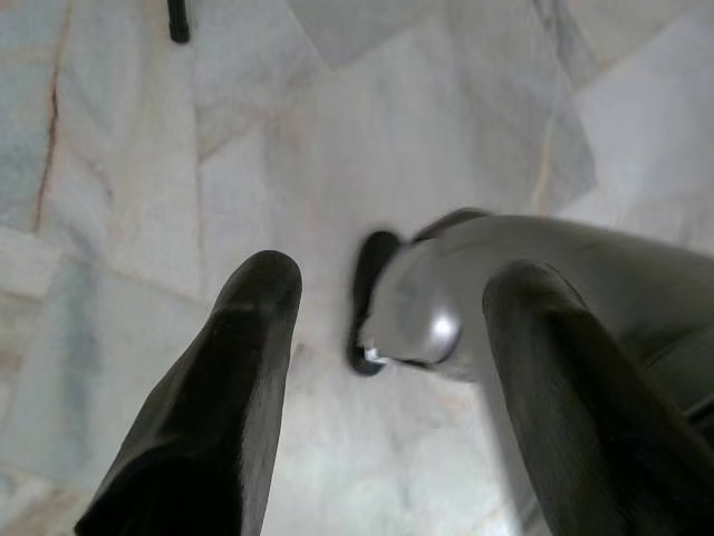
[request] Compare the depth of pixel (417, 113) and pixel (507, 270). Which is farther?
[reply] pixel (417, 113)
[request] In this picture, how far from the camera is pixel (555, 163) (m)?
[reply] 0.636
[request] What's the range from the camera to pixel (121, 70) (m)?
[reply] 0.598
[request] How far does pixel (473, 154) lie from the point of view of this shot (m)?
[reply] 0.630
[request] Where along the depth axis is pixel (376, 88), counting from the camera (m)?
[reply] 0.616
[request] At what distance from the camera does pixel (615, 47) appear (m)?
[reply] 0.627
